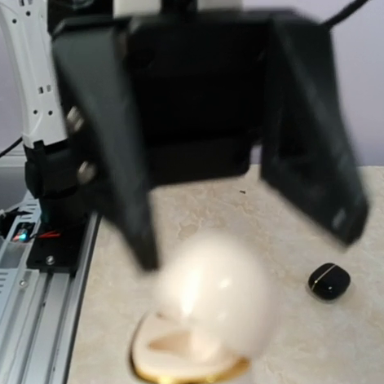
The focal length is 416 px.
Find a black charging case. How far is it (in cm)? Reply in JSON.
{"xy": [329, 281], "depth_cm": 49.1}
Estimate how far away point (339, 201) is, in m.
0.106
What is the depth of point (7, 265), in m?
0.531
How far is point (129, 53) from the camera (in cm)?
13.3
